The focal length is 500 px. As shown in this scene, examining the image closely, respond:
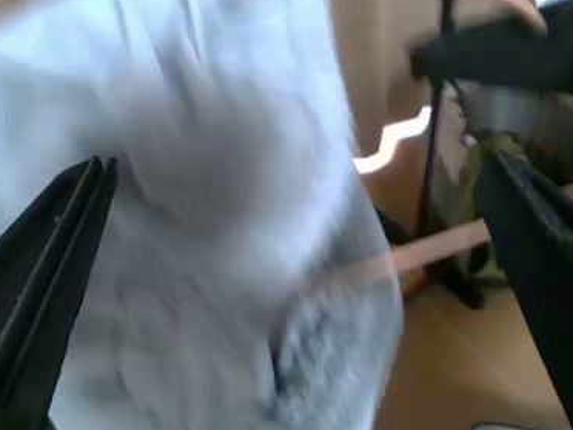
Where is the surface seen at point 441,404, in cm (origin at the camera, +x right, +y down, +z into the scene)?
(33.7, 41.5, 115.7)

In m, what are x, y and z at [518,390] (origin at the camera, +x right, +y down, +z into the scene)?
(0.500, 0.380, 1.150)

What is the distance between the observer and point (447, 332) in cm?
124.0

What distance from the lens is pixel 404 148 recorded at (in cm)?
155.3

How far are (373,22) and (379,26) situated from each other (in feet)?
0.095

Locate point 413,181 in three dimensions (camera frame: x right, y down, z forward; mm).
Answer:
(359, -99, 1474)

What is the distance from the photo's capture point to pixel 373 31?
3.876 feet

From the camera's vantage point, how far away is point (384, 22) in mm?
1183

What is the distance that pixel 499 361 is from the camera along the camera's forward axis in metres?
1.186

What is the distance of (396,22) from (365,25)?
0.104 m

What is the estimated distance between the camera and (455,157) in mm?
990

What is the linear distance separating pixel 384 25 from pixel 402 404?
2.843 feet

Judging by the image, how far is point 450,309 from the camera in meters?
1.265

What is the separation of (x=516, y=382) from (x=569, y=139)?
1.844 feet

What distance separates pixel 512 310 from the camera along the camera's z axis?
124.2 cm

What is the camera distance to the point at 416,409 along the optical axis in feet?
3.804
